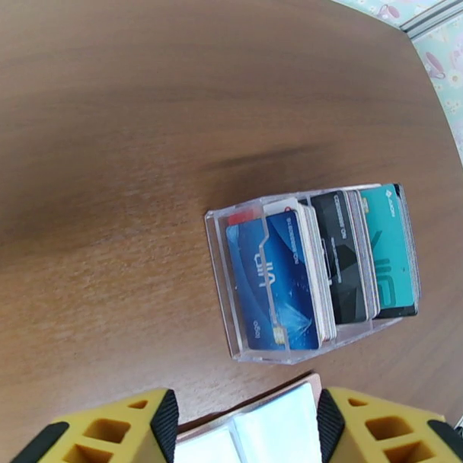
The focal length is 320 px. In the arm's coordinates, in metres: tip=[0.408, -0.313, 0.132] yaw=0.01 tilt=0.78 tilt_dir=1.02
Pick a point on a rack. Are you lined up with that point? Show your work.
Rack: at (311, 280)
Going straight down, the gripper lands at: (167, 341)
Gap right in the image ≈ 0.068 m
Gap up in the image ≈ 0.039 m
Image right, in the arm's axes = (cos(yaw), sin(yaw)) = (cos(0.01), sin(0.01)) = (1.000, 0.010)
Image up, in the arm's axes = (-sin(yaw), cos(yaw)) = (-0.010, 1.000)
Move = gap right × image right + gap up × image up = 0.068 × (1.000, 0.010) + 0.039 × (-0.010, 1.000) = (0.068, 0.040) m
New position = tip + move = (0.408, -0.313) + (0.068, 0.040) = (0.476, -0.273) m
Distance to move = √(0.068² + 0.040²) = 0.079 m
Lined up (within 0.02 m)? 0.079 ≥ 0.02, so no
